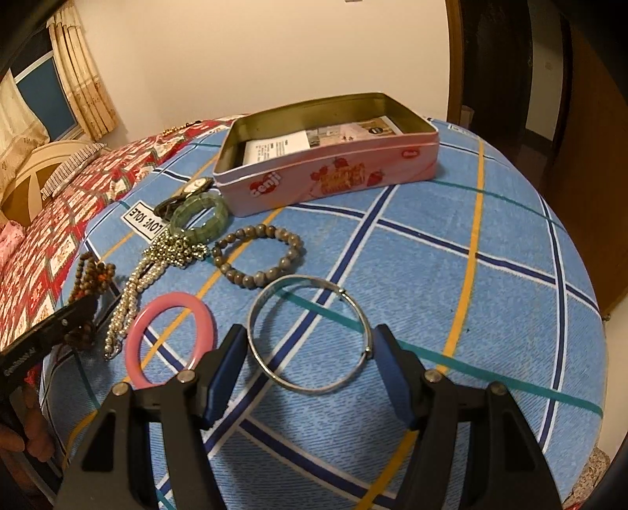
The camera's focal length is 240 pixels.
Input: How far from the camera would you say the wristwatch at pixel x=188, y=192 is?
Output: 24.6 centimetres
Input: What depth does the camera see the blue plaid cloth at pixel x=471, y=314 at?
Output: 11.5 centimetres
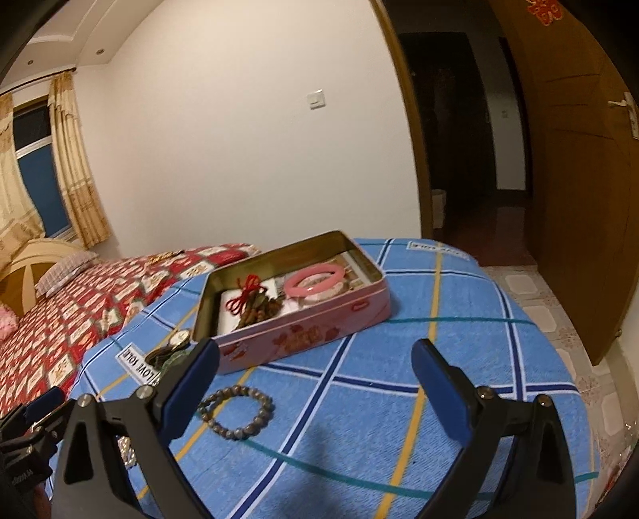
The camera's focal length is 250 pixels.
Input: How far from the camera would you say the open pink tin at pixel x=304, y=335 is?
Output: 22.6 centimetres
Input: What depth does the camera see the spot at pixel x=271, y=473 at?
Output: 12.8 centimetres
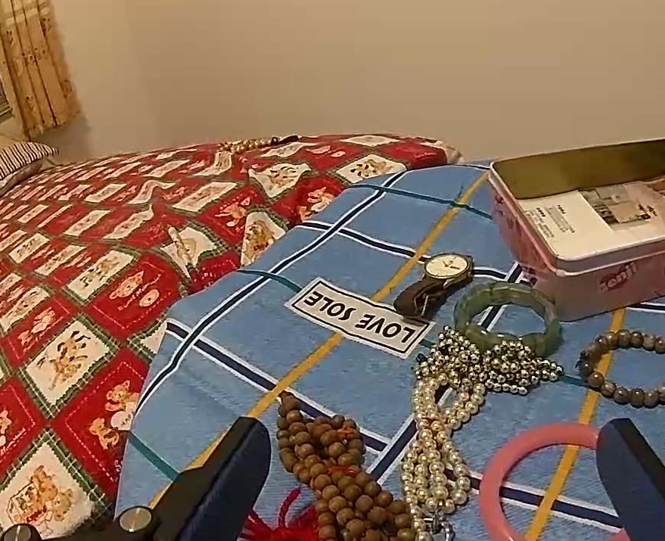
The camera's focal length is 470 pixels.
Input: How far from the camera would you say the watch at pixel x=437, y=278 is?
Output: 32.2 centimetres
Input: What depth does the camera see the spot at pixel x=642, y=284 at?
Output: 25.2 centimetres
